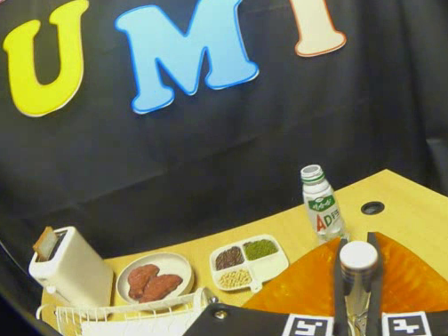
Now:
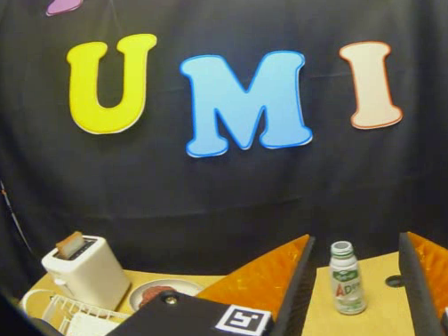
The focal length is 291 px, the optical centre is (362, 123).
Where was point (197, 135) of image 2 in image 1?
[141, 90]
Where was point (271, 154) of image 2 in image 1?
[219, 96]
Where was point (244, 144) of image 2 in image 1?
[191, 89]
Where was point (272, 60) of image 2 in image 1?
[208, 0]
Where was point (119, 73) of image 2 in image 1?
[54, 45]
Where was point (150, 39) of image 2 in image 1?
[82, 4]
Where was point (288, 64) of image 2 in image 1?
[225, 2]
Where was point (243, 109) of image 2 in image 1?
[184, 54]
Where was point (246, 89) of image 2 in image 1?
[185, 33]
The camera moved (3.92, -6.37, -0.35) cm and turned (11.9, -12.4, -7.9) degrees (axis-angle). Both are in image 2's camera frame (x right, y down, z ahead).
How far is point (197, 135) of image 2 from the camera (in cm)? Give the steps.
Match in image 1: (141, 90)
Lens distortion: too large to triangulate
Estimated depth ≈ 67.9 cm
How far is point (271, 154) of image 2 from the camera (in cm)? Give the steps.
Match in image 1: (219, 96)
Lens distortion: too large to triangulate
Estimated depth ≈ 76.0 cm
